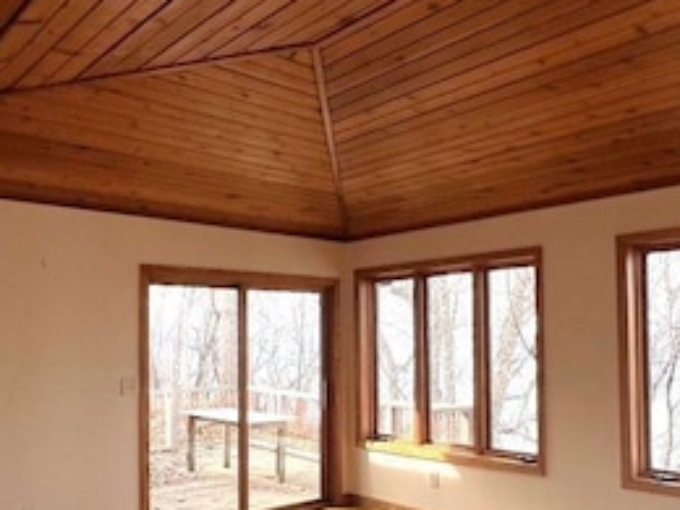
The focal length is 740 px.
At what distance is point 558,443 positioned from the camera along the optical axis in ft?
15.7

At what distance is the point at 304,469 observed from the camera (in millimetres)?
6179

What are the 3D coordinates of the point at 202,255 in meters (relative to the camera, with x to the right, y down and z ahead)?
(-1.02, 0.02, 5.47)

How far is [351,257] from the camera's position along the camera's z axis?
21.0ft

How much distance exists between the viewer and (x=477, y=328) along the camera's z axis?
5463mm

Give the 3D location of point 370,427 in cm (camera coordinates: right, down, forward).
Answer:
(26, 150, 620)

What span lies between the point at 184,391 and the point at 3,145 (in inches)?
85.8

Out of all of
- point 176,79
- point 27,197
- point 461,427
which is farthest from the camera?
point 461,427

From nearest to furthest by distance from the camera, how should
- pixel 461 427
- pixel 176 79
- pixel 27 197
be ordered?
pixel 176 79 → pixel 27 197 → pixel 461 427

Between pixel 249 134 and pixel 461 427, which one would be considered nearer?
pixel 249 134

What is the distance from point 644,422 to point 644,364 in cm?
35

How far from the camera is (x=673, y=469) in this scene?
4.35m

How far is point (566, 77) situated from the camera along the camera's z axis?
374 centimetres

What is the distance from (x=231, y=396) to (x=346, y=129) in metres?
2.26

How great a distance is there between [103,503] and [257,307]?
6.26 feet

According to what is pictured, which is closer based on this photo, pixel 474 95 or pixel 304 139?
pixel 474 95

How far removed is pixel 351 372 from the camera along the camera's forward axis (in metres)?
6.31

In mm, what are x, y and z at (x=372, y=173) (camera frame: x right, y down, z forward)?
(229, -547, 5281)

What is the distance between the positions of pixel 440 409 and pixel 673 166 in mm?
2543

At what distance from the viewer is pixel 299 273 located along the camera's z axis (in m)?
6.10

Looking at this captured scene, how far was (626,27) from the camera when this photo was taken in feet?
10.8

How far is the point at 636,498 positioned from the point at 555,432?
654 millimetres
